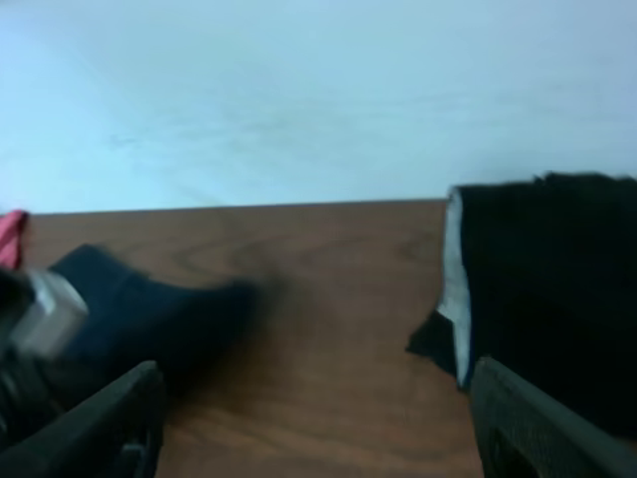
A string stretched from pixel (625, 60) to pixel (287, 286) would measure 17 in.
Looking at pixel (627, 337) and pixel (287, 286), the camera sits closer to pixel (627, 337).
By my estimate, pixel (377, 240) is 23 in from the camera.
